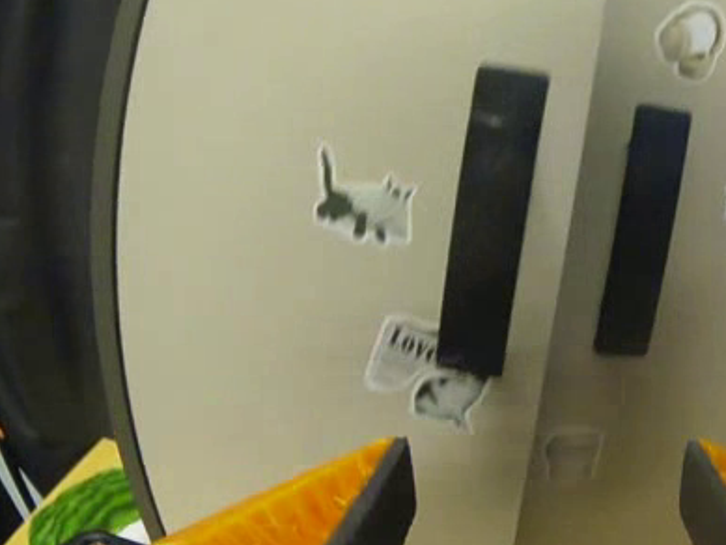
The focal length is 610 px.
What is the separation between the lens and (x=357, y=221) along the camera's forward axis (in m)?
0.266

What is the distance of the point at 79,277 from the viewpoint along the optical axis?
71.4cm

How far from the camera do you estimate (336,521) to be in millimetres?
117

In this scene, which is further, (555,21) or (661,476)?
(661,476)

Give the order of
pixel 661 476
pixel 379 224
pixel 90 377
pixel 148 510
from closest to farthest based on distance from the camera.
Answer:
1. pixel 379 224
2. pixel 661 476
3. pixel 148 510
4. pixel 90 377

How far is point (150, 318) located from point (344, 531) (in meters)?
0.231

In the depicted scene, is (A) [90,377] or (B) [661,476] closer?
(B) [661,476]

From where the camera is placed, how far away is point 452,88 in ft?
0.775

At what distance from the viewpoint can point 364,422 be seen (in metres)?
0.298

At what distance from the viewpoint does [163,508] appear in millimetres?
365

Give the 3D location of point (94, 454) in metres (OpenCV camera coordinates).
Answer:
(-0.412, 0.303, 0.776)

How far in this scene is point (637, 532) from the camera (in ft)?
1.104

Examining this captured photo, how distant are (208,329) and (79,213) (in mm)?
484

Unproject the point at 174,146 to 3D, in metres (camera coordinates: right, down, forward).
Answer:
(-0.097, -0.065, 0.282)

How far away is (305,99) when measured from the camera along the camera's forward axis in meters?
0.256

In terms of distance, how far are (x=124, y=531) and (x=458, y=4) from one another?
0.555 meters

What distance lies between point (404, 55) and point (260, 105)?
0.072m

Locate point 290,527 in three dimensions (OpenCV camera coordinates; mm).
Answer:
(-19, 59, 113)

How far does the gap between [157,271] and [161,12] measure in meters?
0.146

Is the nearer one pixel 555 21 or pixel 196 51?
pixel 555 21

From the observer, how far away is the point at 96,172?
0.993 ft

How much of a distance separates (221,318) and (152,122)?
0.374 feet

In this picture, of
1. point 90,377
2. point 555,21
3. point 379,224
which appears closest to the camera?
point 555,21
